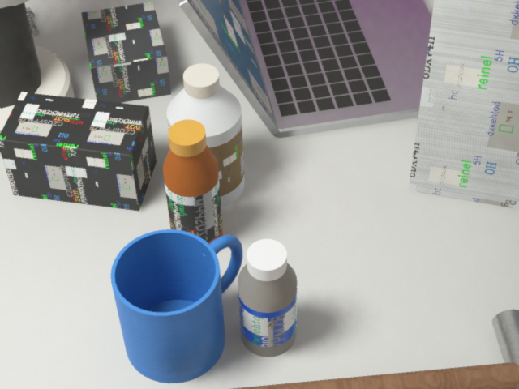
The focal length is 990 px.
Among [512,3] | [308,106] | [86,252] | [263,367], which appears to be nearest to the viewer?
[512,3]

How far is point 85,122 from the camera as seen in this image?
0.877 metres

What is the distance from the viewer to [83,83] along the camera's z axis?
1.025 meters

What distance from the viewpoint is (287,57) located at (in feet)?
3.367

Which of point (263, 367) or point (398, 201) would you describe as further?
point (398, 201)

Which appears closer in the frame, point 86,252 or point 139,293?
point 139,293

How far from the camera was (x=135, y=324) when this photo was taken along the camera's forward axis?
73.2 cm

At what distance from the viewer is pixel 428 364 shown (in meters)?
0.788

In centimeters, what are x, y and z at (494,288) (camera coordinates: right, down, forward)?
(19.9, 8.0, 83.8)

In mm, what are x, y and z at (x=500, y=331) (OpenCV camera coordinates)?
(192, 109, 784)

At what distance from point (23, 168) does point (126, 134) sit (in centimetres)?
10.3

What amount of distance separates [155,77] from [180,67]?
0.057 m

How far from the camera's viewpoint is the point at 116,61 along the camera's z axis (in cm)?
96.6

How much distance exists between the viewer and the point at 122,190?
885mm

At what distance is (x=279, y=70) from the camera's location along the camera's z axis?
1.013 metres

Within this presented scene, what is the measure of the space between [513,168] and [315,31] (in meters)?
0.294

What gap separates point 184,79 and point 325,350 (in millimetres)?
252
